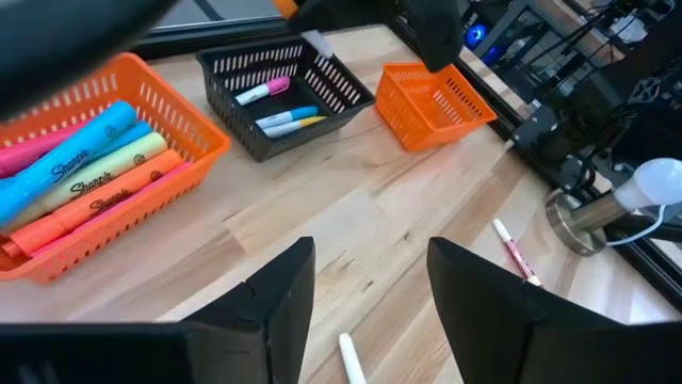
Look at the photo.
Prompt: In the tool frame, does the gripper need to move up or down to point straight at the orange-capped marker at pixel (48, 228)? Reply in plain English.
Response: You'd move down.

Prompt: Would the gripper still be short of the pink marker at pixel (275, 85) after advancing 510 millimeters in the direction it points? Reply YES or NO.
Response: NO.

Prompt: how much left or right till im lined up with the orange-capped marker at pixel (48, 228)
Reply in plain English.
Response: My estimate is 194 millimeters left.

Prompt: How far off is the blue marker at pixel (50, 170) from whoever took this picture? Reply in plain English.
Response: I'd estimate 216 millimeters.

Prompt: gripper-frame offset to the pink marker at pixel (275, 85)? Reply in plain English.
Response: It's 87 millimeters left, 39 millimeters up and 305 millimeters forward.

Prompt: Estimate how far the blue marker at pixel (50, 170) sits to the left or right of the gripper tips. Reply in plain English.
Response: Probably 195 millimeters left.

